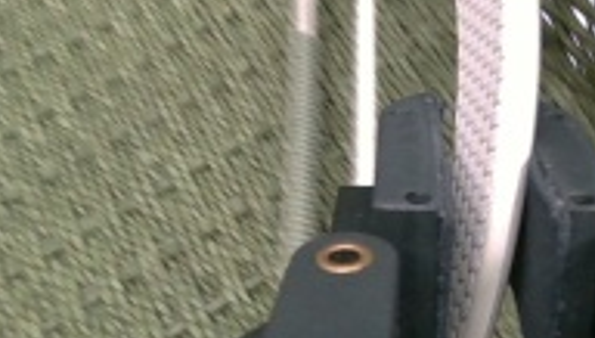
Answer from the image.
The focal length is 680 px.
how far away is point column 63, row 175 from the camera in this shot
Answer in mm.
Around 245 millimetres.
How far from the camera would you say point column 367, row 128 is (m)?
Around 0.228 metres.
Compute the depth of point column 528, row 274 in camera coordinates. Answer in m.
Around 0.085 metres.
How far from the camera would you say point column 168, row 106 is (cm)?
Around 24.9 centimetres.
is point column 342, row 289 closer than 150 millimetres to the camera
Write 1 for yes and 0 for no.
1
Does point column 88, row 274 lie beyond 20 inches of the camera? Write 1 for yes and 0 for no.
0
